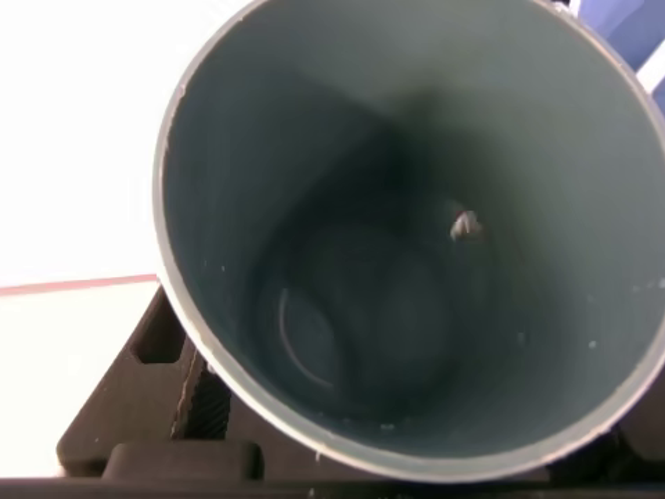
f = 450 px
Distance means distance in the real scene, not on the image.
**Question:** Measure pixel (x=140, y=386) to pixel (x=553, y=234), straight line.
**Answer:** 3.3 inches

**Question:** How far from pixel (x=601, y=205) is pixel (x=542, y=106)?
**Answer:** 0.8 inches

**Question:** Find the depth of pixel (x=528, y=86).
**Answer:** 3.2 inches

